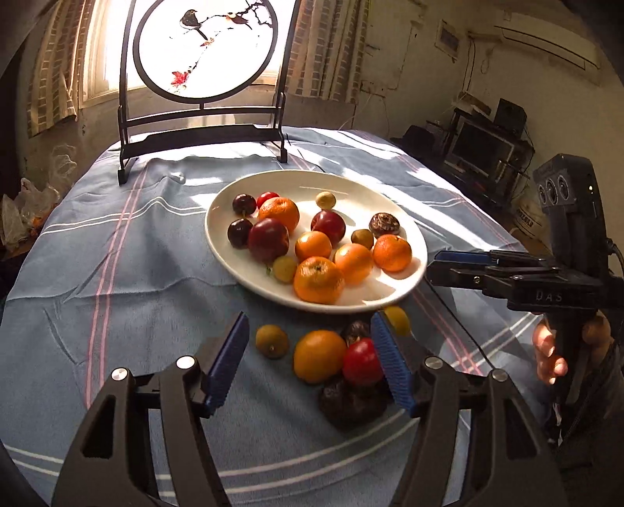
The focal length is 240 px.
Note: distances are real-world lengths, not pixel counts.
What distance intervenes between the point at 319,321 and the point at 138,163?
0.508m

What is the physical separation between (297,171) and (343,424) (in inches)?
13.19

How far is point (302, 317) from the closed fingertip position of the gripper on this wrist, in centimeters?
7.8

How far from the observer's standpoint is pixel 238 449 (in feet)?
0.374

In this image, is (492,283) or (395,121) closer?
(492,283)

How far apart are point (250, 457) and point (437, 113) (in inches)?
76.34

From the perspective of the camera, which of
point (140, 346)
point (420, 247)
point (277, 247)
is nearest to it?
point (140, 346)

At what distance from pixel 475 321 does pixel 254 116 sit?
3.993 ft

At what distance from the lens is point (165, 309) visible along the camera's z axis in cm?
18.2

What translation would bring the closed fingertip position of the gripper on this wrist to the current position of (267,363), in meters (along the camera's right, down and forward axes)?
(-0.032, 0.046, 0.036)

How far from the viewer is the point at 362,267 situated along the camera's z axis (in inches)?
8.72

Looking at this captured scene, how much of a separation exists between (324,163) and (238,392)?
18.85 inches

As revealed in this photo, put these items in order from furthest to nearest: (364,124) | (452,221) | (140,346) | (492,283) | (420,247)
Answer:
(364,124)
(452,221)
(420,247)
(140,346)
(492,283)

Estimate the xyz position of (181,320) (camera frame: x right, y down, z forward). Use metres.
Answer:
(-0.109, 0.055, 0.178)

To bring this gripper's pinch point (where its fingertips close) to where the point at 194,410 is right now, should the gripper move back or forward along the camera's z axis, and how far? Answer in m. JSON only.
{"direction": "back", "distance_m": 0.076}

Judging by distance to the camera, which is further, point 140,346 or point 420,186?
point 420,186

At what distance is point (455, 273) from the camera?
0.483 ft

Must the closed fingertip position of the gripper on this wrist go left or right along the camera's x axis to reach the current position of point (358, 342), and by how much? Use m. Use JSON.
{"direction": "right", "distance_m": 0.032}

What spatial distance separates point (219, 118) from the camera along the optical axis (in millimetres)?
986

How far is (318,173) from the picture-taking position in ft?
1.197

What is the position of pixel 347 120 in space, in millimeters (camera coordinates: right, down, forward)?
(217, -770, 1201)

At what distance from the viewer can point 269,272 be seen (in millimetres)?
232

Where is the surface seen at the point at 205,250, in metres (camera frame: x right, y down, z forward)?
(-0.114, -0.006, 0.246)

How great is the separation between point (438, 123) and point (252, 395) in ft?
5.940

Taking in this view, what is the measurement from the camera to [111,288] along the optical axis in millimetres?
180

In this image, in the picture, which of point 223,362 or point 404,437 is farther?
point 404,437

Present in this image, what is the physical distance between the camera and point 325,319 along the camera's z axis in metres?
0.207
